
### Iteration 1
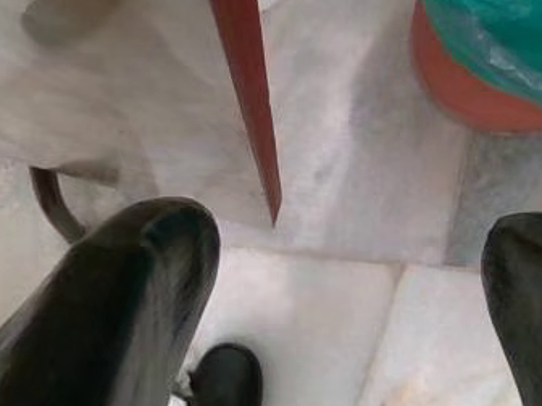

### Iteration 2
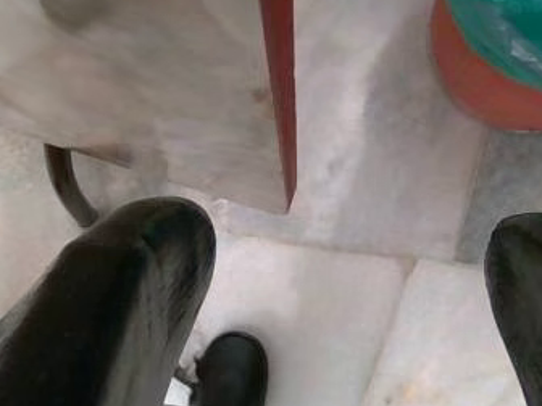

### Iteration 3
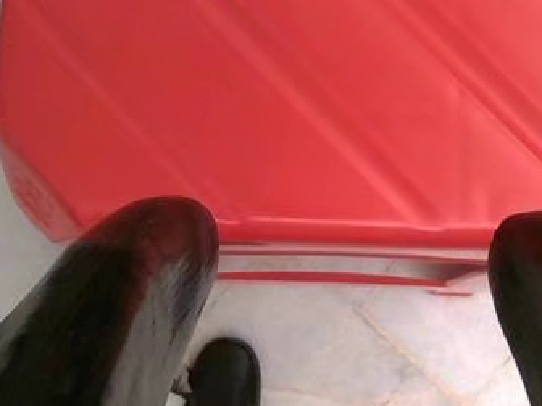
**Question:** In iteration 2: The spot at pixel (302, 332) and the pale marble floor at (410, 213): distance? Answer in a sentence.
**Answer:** The distance from the spot at pixel (302, 332) to the pale marble floor at (410, 213) is 15.9 centimetres.

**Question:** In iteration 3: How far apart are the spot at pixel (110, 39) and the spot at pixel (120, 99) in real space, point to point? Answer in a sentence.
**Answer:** In the real scene, the spot at pixel (110, 39) and the spot at pixel (120, 99) are separated by 2.2 centimetres, point to point.

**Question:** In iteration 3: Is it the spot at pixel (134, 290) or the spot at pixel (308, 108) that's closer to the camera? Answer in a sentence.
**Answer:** Comparing how far the spot at pixel (134, 290) and the spot at pixel (308, 108) are from the camera, the nearer is the spot at pixel (134, 290).

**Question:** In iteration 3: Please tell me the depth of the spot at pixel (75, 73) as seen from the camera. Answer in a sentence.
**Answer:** The image puts the spot at pixel (75, 73) at a depth of 22.6 centimetres.

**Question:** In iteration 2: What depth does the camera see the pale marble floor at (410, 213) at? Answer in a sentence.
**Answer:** Seen from the camera, the pale marble floor at (410, 213) lies at a depth of 64.1 centimetres.

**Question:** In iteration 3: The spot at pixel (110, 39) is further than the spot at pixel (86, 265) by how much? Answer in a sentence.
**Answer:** The distance from the camera to the spot at pixel (110, 39) minus the distance to the spot at pixel (86, 265) comes out to 15.5 centimetres.

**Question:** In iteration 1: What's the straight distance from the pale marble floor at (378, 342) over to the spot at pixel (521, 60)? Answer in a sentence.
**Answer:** As the crow flies, the pale marble floor at (378, 342) to the spot at pixel (521, 60) is 33.7 centimetres.

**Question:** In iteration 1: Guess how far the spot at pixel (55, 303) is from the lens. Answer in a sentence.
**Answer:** The spot at pixel (55, 303) lies at roughly 6.6 centimetres from the camera.

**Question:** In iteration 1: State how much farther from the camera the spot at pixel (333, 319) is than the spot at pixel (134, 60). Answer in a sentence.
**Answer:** The front-to-back separation from the spot at pixel (134, 60) back to the spot at pixel (333, 319) is 49.8 centimetres.

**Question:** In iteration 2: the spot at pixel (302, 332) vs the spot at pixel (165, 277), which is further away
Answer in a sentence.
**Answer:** Of the spot at pixel (302, 332) and the spot at pixel (165, 277), the one sitting further away is the spot at pixel (302, 332).

